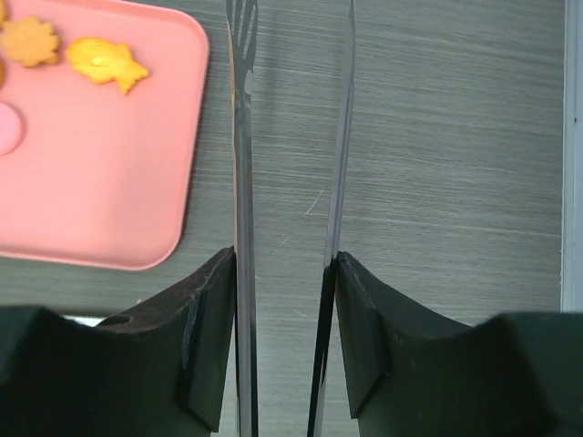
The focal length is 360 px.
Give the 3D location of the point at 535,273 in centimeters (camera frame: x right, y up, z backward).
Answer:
(22.2, -5.1, -32.3)

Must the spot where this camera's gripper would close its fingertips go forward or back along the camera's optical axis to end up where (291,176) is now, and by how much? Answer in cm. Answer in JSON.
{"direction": "forward", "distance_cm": 16.0}

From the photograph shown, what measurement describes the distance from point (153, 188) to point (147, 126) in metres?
0.05

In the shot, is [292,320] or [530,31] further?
[530,31]

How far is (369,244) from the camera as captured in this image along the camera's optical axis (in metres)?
0.31

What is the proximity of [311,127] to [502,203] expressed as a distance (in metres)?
0.19

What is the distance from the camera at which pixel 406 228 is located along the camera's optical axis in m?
0.32

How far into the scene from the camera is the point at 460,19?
0.34 meters

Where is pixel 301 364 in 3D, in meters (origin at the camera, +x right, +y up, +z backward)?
(0.007, -0.121, -0.293)

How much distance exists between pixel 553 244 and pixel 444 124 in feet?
0.49

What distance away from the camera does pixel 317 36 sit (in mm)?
325

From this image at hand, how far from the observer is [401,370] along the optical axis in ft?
0.20

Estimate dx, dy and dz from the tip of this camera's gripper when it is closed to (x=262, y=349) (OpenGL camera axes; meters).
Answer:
(-0.022, -0.089, -0.142)

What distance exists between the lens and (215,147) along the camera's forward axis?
0.30 metres

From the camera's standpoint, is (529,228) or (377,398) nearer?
(377,398)

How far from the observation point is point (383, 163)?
319mm

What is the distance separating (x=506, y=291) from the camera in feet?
1.04

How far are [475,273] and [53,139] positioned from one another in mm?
378

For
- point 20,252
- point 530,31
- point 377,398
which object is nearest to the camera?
point 377,398

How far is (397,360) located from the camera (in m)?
0.06

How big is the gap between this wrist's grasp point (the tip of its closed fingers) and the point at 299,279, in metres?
0.15

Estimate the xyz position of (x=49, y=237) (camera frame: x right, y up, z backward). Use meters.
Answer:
(-0.194, -0.015, -0.282)

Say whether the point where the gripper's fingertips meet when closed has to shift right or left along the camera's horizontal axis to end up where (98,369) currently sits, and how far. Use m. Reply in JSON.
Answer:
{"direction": "left", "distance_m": 0.024}

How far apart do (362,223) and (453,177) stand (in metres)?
0.10

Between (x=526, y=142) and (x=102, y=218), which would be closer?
(x=102, y=218)

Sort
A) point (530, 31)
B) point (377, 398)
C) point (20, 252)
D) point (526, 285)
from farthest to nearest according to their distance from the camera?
point (530, 31) → point (526, 285) → point (20, 252) → point (377, 398)

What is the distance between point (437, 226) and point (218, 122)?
0.21 meters
